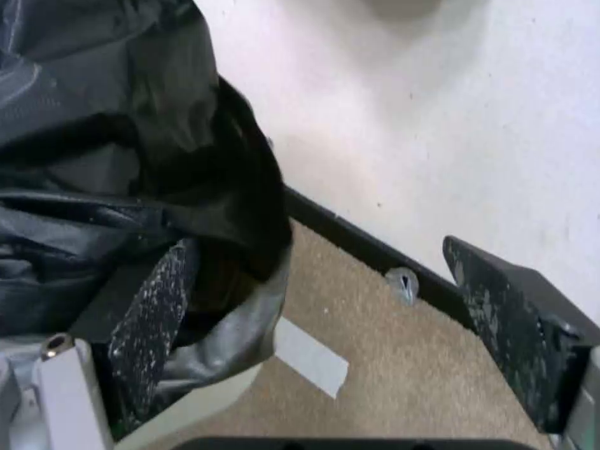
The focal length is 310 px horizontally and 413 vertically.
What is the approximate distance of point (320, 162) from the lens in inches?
20.47

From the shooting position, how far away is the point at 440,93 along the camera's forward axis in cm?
35.8

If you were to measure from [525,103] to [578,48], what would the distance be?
0.171 feet

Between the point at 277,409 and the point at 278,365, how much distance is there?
0.164 feet

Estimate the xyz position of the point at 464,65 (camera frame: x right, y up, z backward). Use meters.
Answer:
(0.178, 0.129, -0.329)

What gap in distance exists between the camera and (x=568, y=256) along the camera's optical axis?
0.38m

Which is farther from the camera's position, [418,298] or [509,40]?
[418,298]

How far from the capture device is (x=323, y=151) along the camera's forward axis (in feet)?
1.65

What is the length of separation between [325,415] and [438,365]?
0.20 meters

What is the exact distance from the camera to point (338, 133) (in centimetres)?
46.7

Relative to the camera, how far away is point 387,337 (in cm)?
51.7

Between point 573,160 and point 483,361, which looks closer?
point 573,160

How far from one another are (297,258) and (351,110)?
0.23m

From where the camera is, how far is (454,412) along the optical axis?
1.522 ft

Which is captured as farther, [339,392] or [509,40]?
[339,392]

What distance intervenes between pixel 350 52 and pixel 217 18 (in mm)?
217

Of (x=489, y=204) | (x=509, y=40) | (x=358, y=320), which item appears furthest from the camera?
(x=358, y=320)

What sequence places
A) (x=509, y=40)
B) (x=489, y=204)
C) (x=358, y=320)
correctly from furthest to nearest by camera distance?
(x=358, y=320) > (x=489, y=204) > (x=509, y=40)

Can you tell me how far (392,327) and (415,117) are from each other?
0.27 m

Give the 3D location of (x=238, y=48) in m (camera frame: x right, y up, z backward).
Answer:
(-0.095, 0.205, -0.477)

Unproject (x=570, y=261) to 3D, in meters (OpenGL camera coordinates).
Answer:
(0.338, -0.035, -0.379)

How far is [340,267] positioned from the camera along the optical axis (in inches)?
22.71

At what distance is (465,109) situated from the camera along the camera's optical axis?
1.155ft
